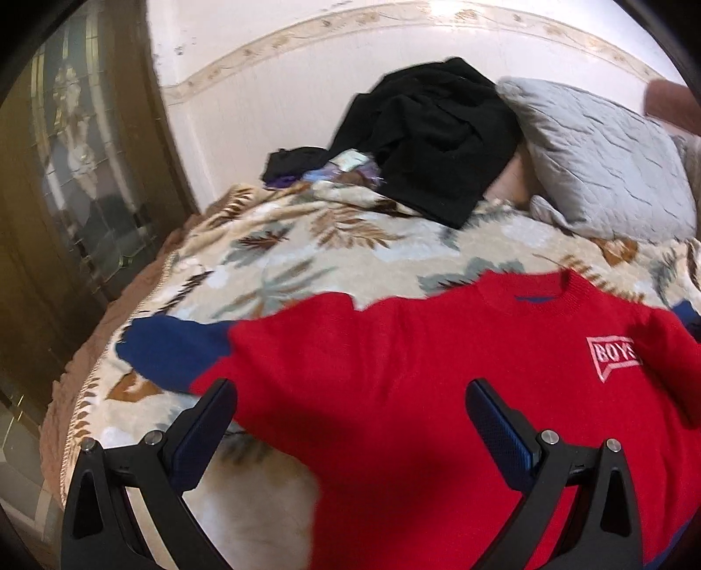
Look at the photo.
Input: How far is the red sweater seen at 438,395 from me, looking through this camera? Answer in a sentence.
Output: The range from the camera to the red sweater seen at 438,395 is 7in.
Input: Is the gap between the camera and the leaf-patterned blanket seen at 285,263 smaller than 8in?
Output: no
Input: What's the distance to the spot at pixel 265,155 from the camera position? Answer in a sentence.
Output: Seen from the camera, the spot at pixel 265,155 lies at a depth of 34in.
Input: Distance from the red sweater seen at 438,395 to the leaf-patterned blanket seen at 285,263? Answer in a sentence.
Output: From the leaf-patterned blanket seen at 285,263 to the red sweater seen at 438,395 it is 11in.
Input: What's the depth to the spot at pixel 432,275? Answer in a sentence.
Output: The camera is separated from the spot at pixel 432,275 by 13in.
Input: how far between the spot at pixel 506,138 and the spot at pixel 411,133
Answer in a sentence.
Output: A string stretched from the spot at pixel 506,138 to the spot at pixel 411,133 would measure 8in.
